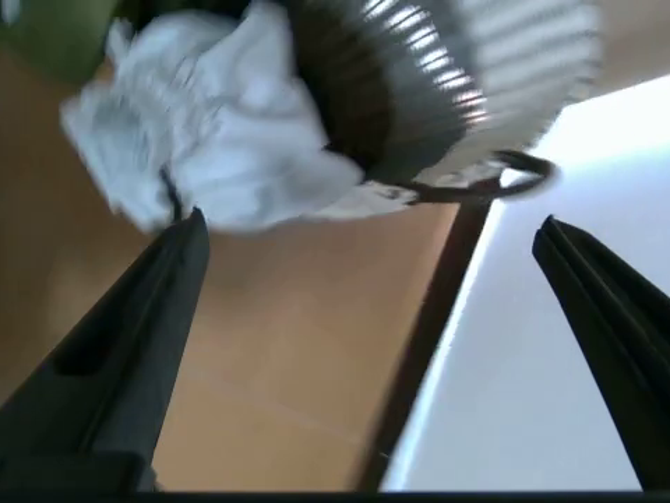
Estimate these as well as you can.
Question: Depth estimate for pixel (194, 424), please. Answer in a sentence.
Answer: The distance from the camera to pixel (194, 424) is 27.1 inches.

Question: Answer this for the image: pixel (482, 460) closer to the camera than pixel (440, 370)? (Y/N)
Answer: Y

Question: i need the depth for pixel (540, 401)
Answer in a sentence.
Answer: Looking through the camera, pixel (540, 401) is about 28.4 inches away.

